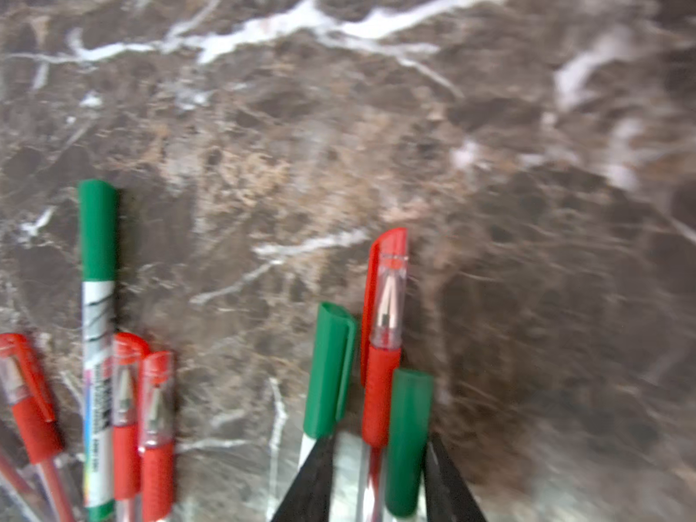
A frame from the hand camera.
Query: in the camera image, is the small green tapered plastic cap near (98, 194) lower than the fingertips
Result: No.
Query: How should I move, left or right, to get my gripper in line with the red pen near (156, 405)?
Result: Left.
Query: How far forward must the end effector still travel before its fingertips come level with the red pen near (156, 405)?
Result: 2.3 cm.
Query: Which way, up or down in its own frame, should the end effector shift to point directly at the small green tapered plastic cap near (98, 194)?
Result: Up.
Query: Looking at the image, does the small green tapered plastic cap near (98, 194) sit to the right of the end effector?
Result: No.
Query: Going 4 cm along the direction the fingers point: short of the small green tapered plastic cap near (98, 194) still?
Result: Yes.
